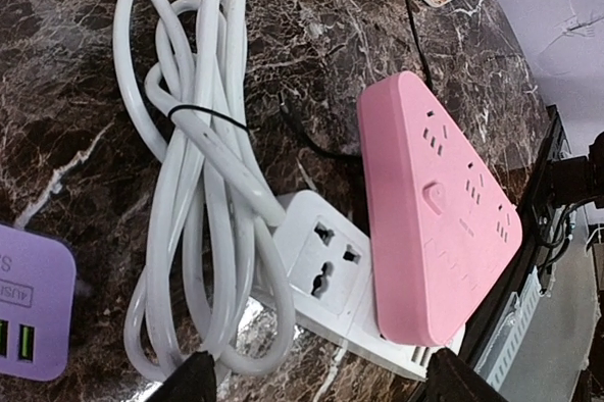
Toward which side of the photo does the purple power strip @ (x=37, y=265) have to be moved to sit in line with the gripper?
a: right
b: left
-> a
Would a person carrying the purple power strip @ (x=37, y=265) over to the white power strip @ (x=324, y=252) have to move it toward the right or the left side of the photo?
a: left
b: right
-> b
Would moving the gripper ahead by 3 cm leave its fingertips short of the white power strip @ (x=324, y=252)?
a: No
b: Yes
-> b
